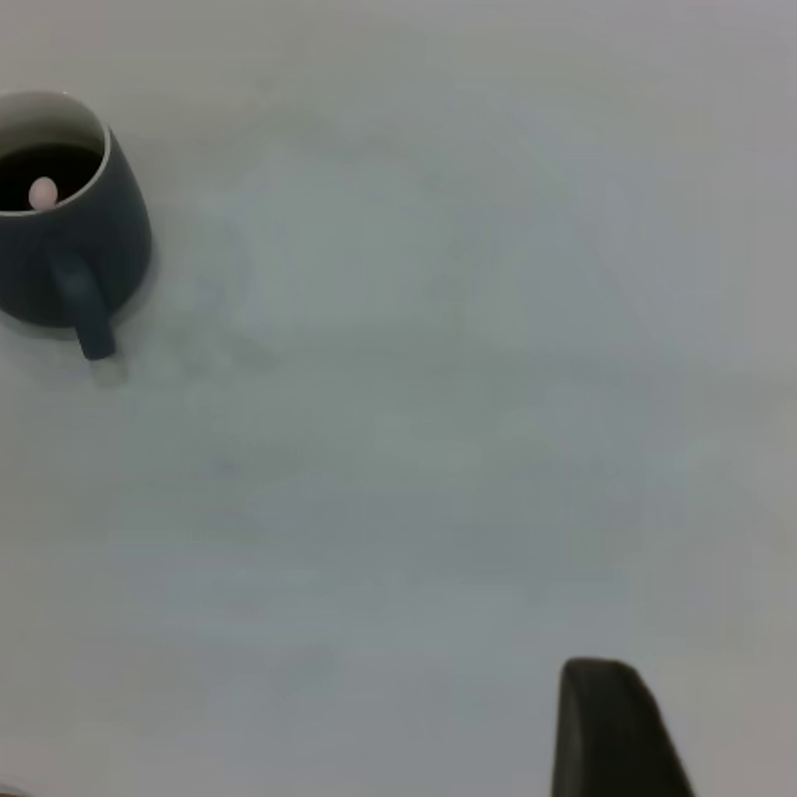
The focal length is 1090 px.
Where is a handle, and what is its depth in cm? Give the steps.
Location: (76, 285)
Edges: (60, 246), (105, 356)
Size in the image = √((105 - 60)² + (356 - 246)²) = 119 px
Physical size ≈ 5.9 cm
Distance = focal length · physical size / size in the image = 1090 · 5.9 / 119 = 54.0 cm
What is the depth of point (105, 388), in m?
0.554
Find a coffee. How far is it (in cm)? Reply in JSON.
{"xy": [0, 190], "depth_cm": 55.1}
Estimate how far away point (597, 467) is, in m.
0.531
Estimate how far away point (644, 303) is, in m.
0.579
